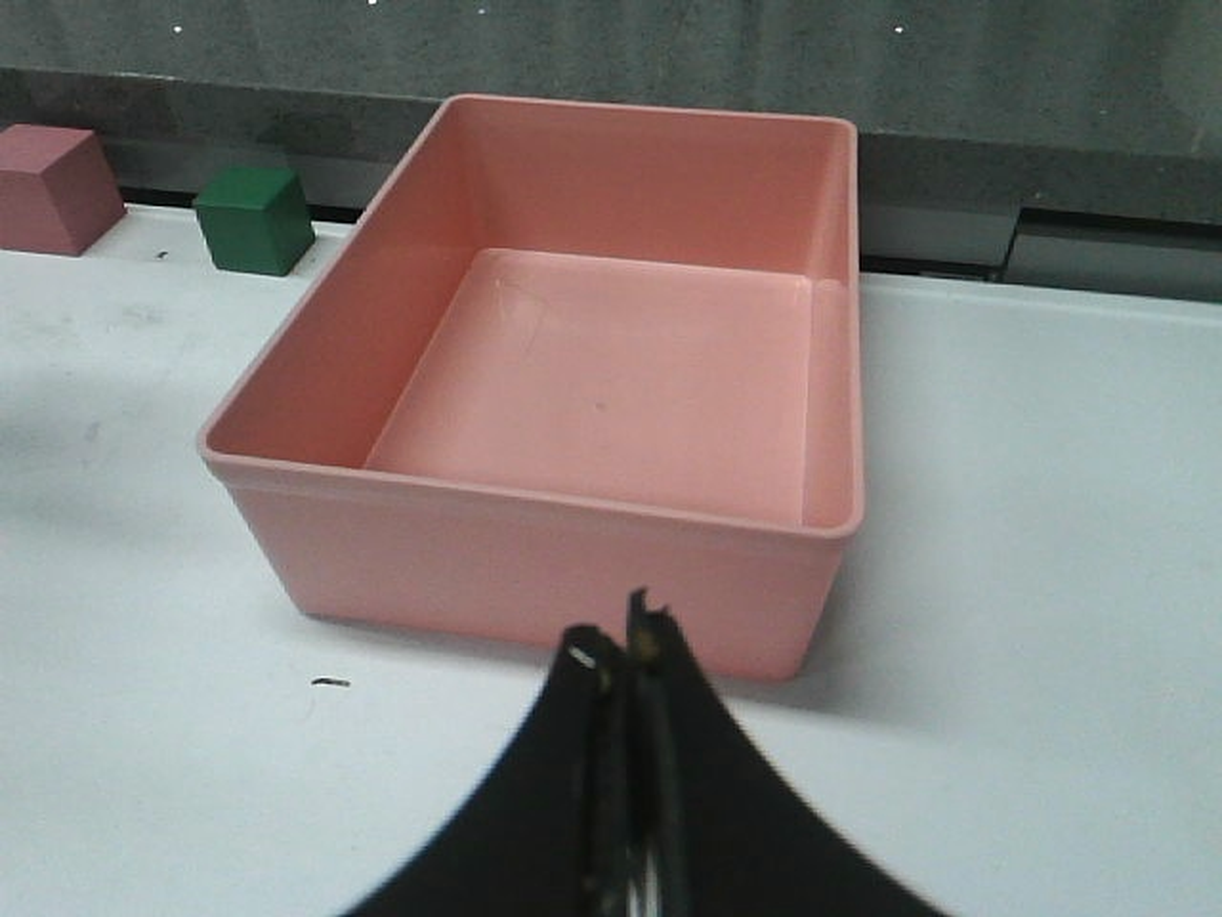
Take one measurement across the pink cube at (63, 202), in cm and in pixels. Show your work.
Real size ≈ 8.0 cm
Edges: (63, 128), (63, 253)
Apparent size = 253 - 128 = 125 px
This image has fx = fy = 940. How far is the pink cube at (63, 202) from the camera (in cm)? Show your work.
Distance = focal length * real size / apparent size = 940 * 8.0 / 125 = 60.2 cm
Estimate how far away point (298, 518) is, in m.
0.357
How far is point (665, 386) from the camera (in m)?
0.518
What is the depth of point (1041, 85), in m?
0.578
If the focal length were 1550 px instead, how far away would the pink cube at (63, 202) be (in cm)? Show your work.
Distance = focal length * real size / apparent size = 1550 * 8.0 / 125 = 99.2 cm
